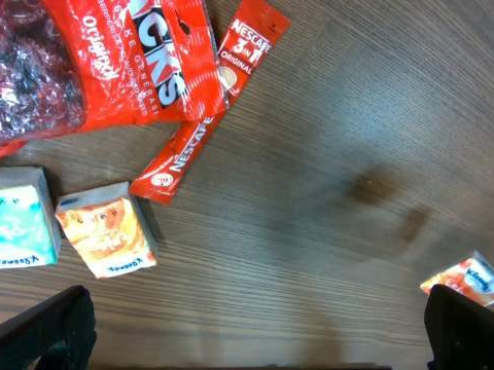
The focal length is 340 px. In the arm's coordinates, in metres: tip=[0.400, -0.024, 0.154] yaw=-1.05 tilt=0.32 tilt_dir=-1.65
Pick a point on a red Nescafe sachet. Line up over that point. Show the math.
Red Nescafe sachet: pixel (208, 103)
Going straight down, the gripper lands at: (197, 104)
Offset right in the picture ≈ 0.007 m
Offset up in the picture ≈ 0.000 m
Picture right, in the arm's axes = (cos(yaw), sin(yaw)) = (cos(-1.05), sin(-1.05)) = (0.498, -0.867)
Picture up, in the arm's axes = (-sin(yaw), cos(yaw)) = (0.867, 0.498)
Move = offset right × picture right + offset up × picture up = 0.007 × (0.498, -0.867) + 0.000 × (0.867, 0.498) = (0.003, -0.006) m
Target = tip + move = (0.400, -0.024) + (0.003, -0.006) = (0.403, -0.030) m
Distance to move = √(0.003² + (-0.006)²) = 0.007 m
Lined up before moving (within 0.02 m)? 0.007 < 0.02, so yes
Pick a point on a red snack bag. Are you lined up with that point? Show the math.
Red snack bag: pixel (115, 62)
Going straight down, the gripper lands at: (197, 104)
Offset right in the picture ≈ -0.039 m
Offset up in the picture ≈ 0.035 m
Picture right, in the arm's axes = (cos(yaw), sin(yaw)) = (cos(-1.05), sin(-1.05)) = (0.498, -0.867)
Picture up, in the arm's axes = (-sin(yaw), cos(yaw)) = (0.867, 0.498)
Move = offset right × picture right + offset up × picture up = -0.039 × (0.498, -0.867) + 0.035 × (0.867, 0.498) = (0.011, 0.051) m
Target = tip + move = (0.400, -0.024) + (0.011, 0.051) = (0.411, 0.027) m
Distance to move = √(0.011² + 0.051²) = 0.052 m
Lined up (within 0.02 m)? 0.052 ≥ 0.02, so no
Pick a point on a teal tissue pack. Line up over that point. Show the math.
Teal tissue pack: pixel (0, 218)
Going straight down, the gripper lands at: (197, 104)
Offset right in the picture ≈ -0.132 m
Offset up in the picture ≈ -0.059 m
Picture right, in the arm's axes = (cos(yaw), sin(yaw)) = (cos(-1.05), sin(-1.05)) = (0.498, -0.867)
Picture up, in the arm's axes = (-sin(yaw), cos(yaw)) = (0.867, 0.498)
Move = offset right × picture right + offset up × picture up = -0.132 × (0.498, -0.867) + (-0.059) × (0.867, 0.498) = (-0.117, 0.085) m
Target = tip + move = (0.400, -0.024) + (-0.117, 0.085) = (0.283, 0.061) m
Distance to move = √((-0.117)² + 0.085²) = 0.145 m
Lined up before moving (within 0.02 m)? 0.145 ≥ 0.02, so no
